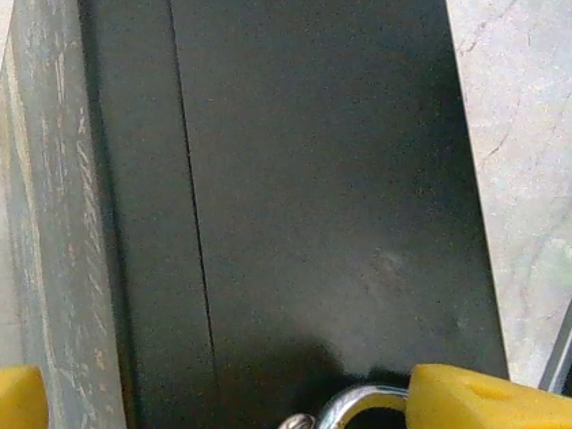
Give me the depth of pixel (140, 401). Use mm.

86 millimetres

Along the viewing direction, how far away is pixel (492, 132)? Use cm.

39.0 centimetres

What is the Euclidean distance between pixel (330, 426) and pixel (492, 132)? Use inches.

13.4 inches

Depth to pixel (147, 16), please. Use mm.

88 millimetres

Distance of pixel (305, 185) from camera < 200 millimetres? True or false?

True

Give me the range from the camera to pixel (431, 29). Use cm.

12.2 centimetres

